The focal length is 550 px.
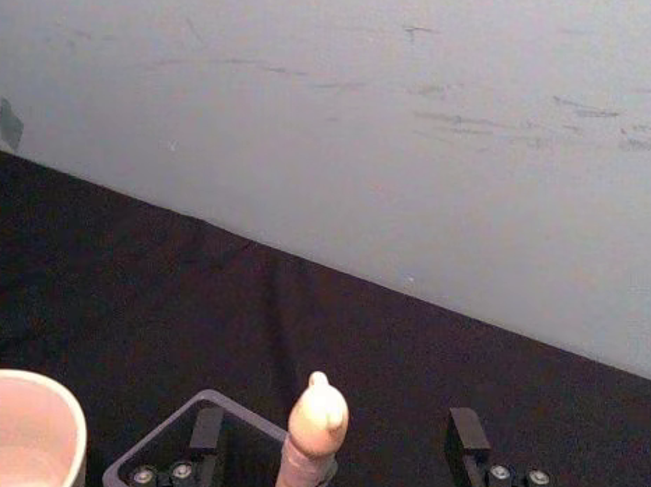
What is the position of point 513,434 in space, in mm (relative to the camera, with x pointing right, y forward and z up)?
(119, 348, -122)

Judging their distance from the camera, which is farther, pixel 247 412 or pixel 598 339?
pixel 598 339

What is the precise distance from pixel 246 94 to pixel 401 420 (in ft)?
1.024

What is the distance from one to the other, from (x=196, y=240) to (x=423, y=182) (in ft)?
0.798

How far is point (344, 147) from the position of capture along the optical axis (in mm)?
465

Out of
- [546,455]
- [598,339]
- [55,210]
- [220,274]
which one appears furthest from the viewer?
[55,210]

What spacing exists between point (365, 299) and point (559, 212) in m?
0.168

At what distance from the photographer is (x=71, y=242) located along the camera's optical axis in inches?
21.70

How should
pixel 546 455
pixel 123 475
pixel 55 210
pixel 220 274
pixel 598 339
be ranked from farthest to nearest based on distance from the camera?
pixel 55 210
pixel 220 274
pixel 598 339
pixel 546 455
pixel 123 475

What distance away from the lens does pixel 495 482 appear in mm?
134

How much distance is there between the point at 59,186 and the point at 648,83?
62.5 centimetres

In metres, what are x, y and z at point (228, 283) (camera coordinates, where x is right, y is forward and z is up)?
(-0.087, 0.489, -0.036)

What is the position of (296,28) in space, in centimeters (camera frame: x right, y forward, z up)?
(-2.3, 44.3, 17.3)

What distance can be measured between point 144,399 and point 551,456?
26.6cm

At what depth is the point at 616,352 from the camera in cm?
40.6

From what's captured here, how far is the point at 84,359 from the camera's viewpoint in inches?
16.00

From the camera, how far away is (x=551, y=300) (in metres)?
0.419

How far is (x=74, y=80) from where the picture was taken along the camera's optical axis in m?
0.628

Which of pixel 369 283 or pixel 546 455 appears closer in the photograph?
pixel 546 455

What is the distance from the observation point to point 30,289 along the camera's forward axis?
481mm

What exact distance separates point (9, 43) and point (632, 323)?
736 millimetres

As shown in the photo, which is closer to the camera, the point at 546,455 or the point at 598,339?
the point at 546,455

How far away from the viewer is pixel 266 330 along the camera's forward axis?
0.434m
